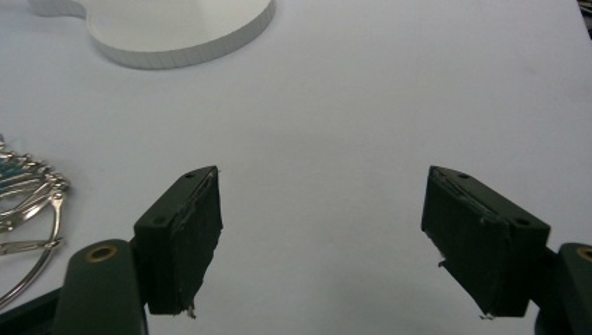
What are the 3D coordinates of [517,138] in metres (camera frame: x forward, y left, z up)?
(0.184, -0.135, 0.017)

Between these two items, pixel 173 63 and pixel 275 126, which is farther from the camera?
pixel 173 63

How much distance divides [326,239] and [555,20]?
10.76 inches

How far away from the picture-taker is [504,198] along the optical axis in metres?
0.074

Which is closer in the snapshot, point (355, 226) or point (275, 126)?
point (355, 226)

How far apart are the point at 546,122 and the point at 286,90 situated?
0.169 meters

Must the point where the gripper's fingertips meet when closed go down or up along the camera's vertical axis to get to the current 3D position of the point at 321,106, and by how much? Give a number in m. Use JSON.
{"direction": "up", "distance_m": 0.048}

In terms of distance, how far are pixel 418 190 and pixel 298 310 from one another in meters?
0.090

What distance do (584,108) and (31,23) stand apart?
0.462 m

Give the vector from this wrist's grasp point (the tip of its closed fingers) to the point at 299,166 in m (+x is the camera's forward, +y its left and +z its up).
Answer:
(0.067, 0.006, 0.007)

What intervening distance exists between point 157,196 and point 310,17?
0.661 ft

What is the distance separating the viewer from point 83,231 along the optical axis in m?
0.163

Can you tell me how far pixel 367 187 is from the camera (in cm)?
16.9

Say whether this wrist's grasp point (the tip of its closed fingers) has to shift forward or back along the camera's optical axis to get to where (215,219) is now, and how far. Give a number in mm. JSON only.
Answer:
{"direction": "back", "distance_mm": 26}

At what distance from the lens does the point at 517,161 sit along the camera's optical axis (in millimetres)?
175

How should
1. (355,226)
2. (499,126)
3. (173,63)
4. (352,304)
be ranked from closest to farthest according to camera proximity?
(352,304), (355,226), (499,126), (173,63)

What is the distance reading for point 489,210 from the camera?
0.231ft

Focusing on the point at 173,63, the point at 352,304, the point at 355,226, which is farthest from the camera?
the point at 173,63

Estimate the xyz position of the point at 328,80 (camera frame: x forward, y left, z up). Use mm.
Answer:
(221, -24, 63)

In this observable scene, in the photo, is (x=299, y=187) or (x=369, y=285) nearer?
(x=369, y=285)

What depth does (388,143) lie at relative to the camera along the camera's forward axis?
186 millimetres

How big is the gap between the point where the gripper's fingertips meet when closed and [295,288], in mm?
58

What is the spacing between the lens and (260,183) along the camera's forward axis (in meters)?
0.174

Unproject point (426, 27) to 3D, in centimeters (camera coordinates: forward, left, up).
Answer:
(25.3, -11.0, 11.8)

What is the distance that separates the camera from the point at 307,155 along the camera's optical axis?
0.184 meters

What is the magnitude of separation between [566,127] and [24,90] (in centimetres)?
38.3

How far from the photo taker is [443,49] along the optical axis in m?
0.236
